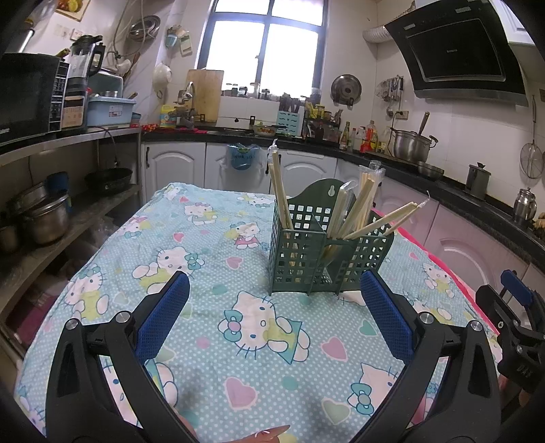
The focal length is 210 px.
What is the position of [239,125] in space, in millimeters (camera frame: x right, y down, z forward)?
(-273, -761, 1621)

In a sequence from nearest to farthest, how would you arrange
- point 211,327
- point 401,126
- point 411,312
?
1. point 411,312
2. point 211,327
3. point 401,126

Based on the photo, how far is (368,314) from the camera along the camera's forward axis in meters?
0.265

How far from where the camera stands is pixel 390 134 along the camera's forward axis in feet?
4.478

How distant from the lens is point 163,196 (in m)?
0.573

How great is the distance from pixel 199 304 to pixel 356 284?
0.789 ft

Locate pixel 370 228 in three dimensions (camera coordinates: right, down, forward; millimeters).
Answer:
(123, 14, 242)

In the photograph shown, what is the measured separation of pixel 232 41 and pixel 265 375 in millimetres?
2195

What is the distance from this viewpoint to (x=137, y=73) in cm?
104.2

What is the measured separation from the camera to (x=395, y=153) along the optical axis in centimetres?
100.7

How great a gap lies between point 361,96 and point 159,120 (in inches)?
71.30

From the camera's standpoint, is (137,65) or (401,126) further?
(401,126)

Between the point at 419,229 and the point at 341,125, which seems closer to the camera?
the point at 419,229

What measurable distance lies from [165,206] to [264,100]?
1441 millimetres

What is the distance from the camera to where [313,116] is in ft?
5.202

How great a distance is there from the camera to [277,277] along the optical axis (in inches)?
11.37

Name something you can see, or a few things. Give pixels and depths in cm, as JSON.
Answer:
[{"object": "green lattice utensil holder", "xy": [317, 259], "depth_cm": 28.0}, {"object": "blue cartoon-cat cloth", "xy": [259, 341], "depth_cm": 21.2}]

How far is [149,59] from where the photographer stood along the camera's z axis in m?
1.019
